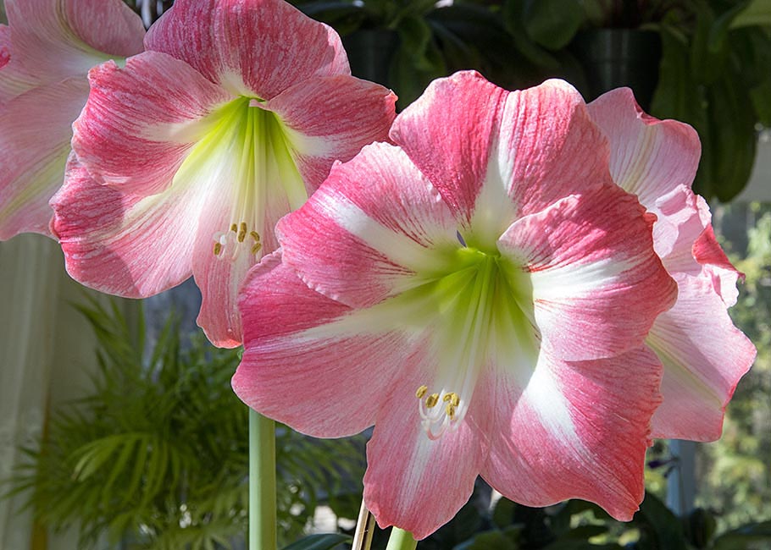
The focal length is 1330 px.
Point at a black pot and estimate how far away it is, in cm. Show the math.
Position in the image: (619, 62)
Edge pixels: (571, 48), (657, 72)
Size in the image = √((657 - 571)² + (72 - 48)²) = 89 px
Real size ≈ 10.7 cm
Depth = focal length × real size / size in the image = 1330 × 10.7 / 89 = 159.9 cm
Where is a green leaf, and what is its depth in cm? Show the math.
Position in the image: (729, 135)
Edge pixels: (729, 71), (729, 200)
Size in the image = 200 - 71 = 129 px
Real size ≈ 17.1 cm
Depth = focal length × real size / size in the image = 1330 × 17.1 / 129 = 176.3 cm
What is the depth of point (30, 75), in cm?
62.1
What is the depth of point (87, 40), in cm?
62.4
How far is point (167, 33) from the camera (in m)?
0.550
